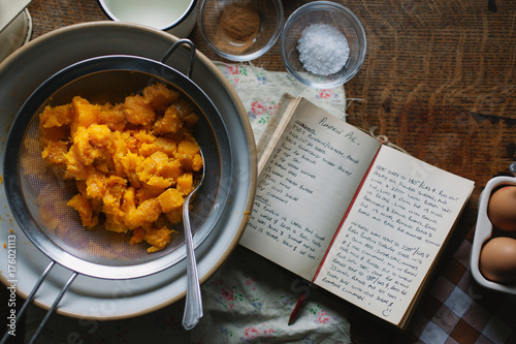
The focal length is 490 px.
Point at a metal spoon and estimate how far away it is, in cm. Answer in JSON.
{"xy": [191, 264], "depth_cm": 42.3}
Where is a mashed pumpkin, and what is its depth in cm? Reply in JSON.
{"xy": [126, 160], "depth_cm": 43.7}
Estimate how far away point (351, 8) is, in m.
0.535
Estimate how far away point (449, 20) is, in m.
0.541
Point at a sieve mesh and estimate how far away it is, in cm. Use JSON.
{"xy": [58, 190], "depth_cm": 46.3}
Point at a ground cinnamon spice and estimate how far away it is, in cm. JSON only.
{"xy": [239, 22], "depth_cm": 53.4}
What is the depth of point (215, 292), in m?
0.510
